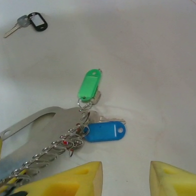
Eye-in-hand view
What's the left-right separation from the fingertips to the green-headed key at pixel (89,85)? Measure in millimeters. Roughly is fine.
=> 47 mm left
Tell the distance of the fingers tips to the black-headed key at pixel (37,21). Measure in millimeters. Roughly is fine.
=> 315 mm
